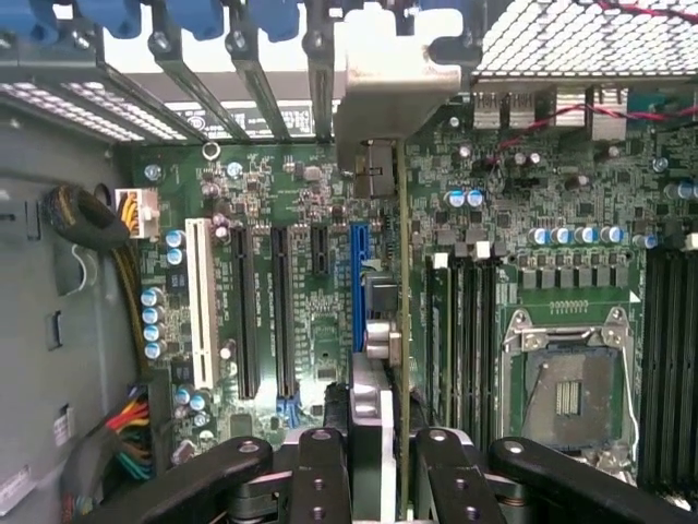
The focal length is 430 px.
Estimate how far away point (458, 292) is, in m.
0.23
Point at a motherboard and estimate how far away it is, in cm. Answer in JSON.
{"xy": [316, 273], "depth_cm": 22.0}
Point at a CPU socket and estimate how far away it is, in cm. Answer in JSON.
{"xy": [567, 381], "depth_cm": 23.8}
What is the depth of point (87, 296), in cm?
19.0
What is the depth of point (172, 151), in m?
0.22
